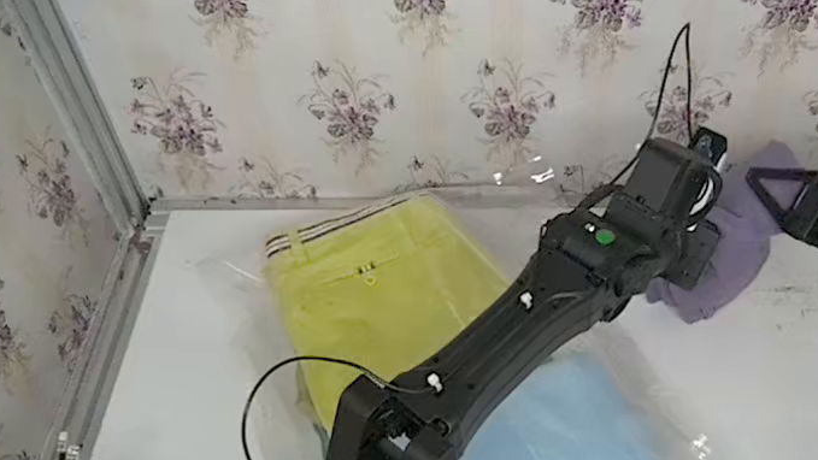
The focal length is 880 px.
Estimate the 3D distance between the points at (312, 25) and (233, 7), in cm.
9.2
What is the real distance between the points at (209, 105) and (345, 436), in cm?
69.1
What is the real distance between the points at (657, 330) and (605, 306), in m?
0.415
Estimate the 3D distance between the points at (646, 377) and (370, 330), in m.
0.320
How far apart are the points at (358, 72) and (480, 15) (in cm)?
17.7
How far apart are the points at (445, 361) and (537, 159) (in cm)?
62.1
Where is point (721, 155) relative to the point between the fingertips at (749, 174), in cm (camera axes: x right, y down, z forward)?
-4.4, -0.9, -6.6
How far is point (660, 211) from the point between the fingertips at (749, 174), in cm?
21.2
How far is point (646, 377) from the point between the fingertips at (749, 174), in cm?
26.3
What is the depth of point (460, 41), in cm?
109.1
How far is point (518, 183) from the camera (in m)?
1.206
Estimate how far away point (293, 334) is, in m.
1.007
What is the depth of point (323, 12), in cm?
105.4
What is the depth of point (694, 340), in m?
1.088
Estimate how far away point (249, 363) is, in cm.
99.7
